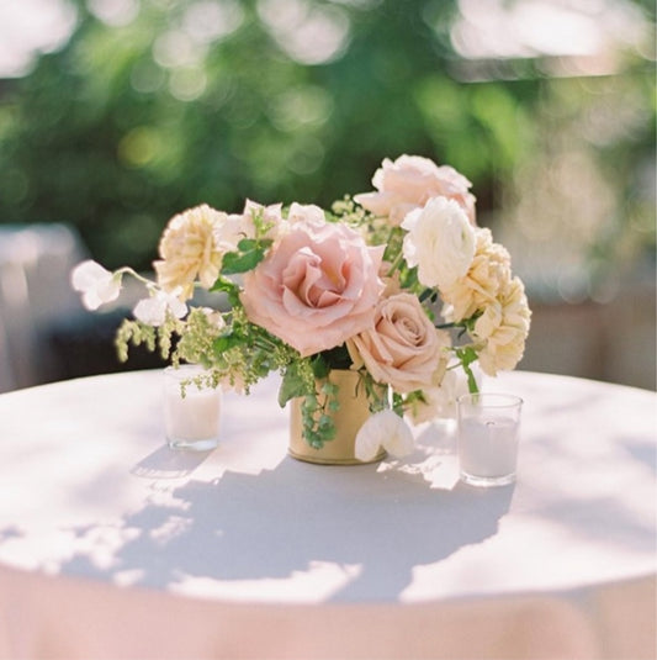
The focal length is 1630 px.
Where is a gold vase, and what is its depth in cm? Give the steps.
Pixel: (342, 422)
Edges: (313, 462), (359, 376)
Size in the image = sqrt((359 - 313)**2 + (462 - 376)**2) = 98 px
True size ~ 7.4 cm
Depth = focal length * true size / size in the image = 1630 * 7.4 / 98 = 123.1 cm
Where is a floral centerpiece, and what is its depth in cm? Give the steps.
Pixel: (334, 300)
Edges: (83, 300), (526, 304)
Size in the image = sqrt((526 - 83)**2 + (304 - 300)**2) = 443 px
True size ~ 32.6 cm
Depth = focal length * true size / size in the image = 1630 * 32.6 / 443 = 120.0 cm
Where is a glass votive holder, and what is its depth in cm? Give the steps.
Pixel: (488, 438)
Edges: (486, 485), (489, 392)
Size in the image = sqrt((489 - 486)**2 + (485 - 392)**2) = 93 px
True size ~ 6.9 cm
Depth = focal length * true size / size in the image = 1630 * 6.9 / 93 = 120.9 cm
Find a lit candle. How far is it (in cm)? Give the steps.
Pixel: (190, 410)
Edges: (181, 365), (200, 450)
Size in the image = sqrt((200 - 181)**2 + (450 - 365)**2) = 87 px
True size ~ 7.0 cm
Depth = focal length * true size / size in the image = 1630 * 7.0 / 87 = 131.1 cm
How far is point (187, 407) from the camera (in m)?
1.302
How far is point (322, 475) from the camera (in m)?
1.246
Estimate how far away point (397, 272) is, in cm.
125.4
